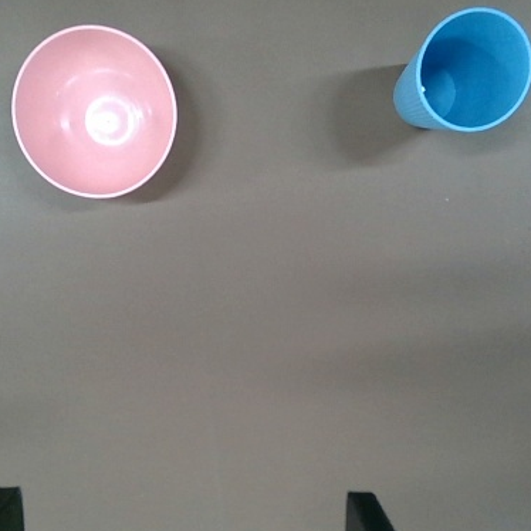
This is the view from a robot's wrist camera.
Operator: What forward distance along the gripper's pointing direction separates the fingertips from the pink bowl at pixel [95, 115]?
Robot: 34.8 cm.
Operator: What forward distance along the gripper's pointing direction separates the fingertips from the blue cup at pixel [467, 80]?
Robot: 32.5 cm.
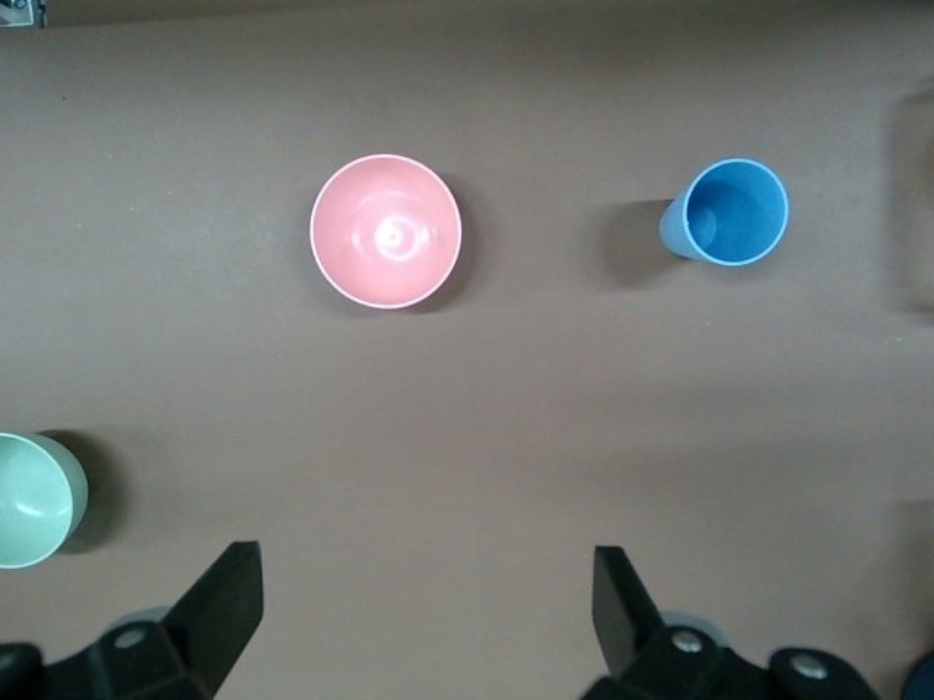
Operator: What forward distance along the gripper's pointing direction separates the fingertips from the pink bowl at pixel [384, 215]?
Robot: 39.6 cm.
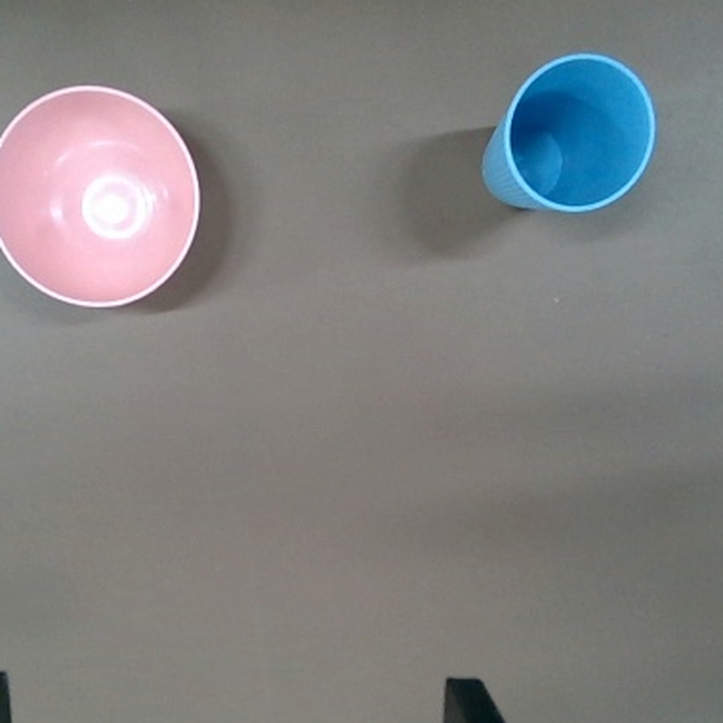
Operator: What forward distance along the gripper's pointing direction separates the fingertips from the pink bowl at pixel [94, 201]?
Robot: 36.5 cm.
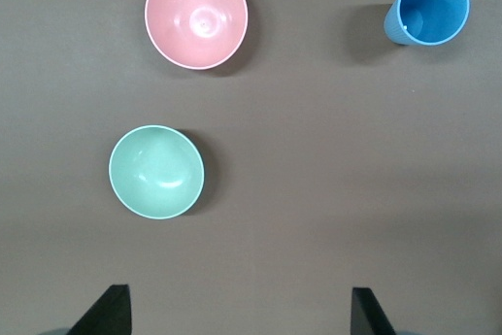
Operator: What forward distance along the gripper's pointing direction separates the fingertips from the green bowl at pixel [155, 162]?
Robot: 41.9 cm.
